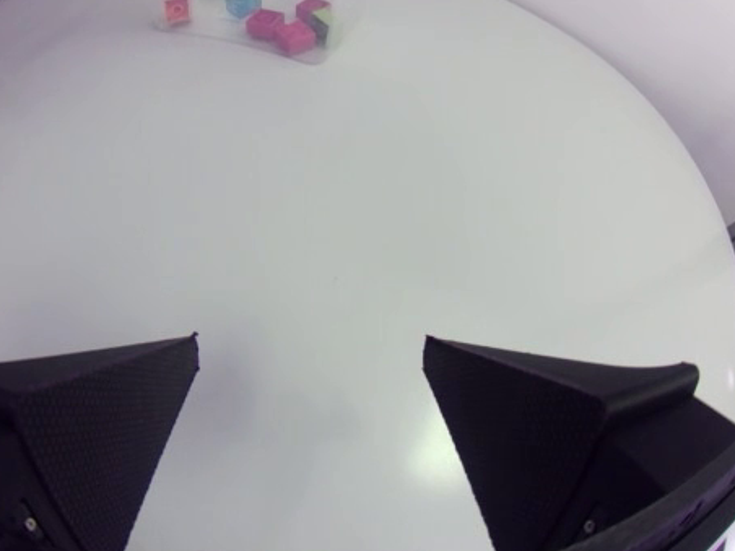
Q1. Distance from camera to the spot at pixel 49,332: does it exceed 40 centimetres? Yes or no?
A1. no

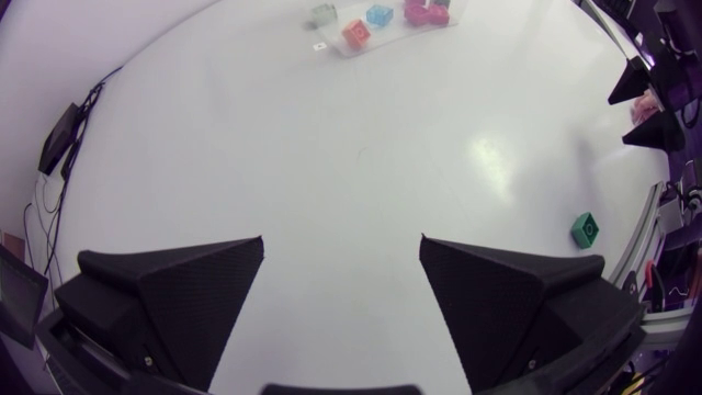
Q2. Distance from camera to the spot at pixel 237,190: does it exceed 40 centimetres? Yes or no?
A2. no

